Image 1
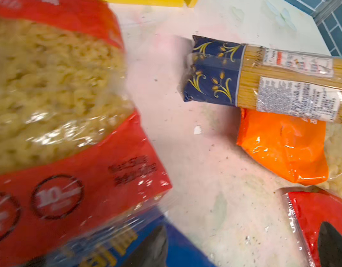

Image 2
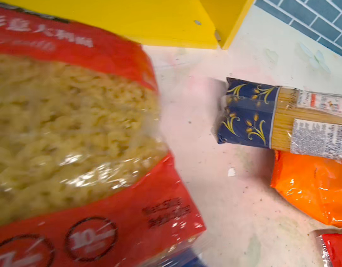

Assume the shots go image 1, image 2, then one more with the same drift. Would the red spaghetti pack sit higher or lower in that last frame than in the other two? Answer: lower
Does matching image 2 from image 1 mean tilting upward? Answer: yes
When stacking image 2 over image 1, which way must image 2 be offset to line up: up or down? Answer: up
